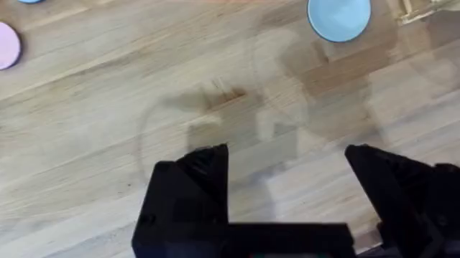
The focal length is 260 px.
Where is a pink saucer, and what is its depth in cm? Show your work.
Position in the image: (10, 43)
Edge pixels: (10, 26), (10, 66)
Size in pixels = 66 − 26 = 40 px
Actual size ≈ 6.5 cm
Depth = focal length × actual size / size in pixels = 260 × 6.5 / 40 = 42.2 cm
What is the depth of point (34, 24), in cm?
44.0
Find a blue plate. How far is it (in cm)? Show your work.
Position in the image: (339, 17)
Edge pixels: (310, 21), (368, 21)
Size in pixels = 368 − 310 = 58 px
Actual size ≈ 10.7 cm
Depth = focal length × actual size / size in pixels = 260 × 10.7 / 58 = 48.0 cm
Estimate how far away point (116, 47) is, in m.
0.450
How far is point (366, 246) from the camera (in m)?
0.496
